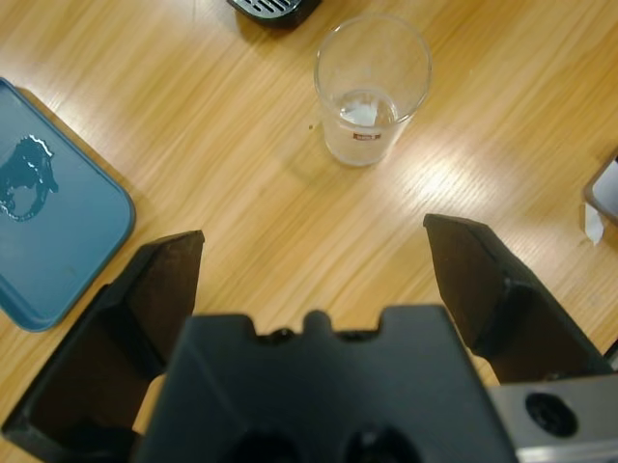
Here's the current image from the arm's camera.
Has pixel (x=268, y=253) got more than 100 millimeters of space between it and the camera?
yes
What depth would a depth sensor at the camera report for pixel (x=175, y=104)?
around 270 millimeters
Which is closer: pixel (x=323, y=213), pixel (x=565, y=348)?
pixel (x=565, y=348)
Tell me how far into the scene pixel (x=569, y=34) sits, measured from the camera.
around 244 millimeters
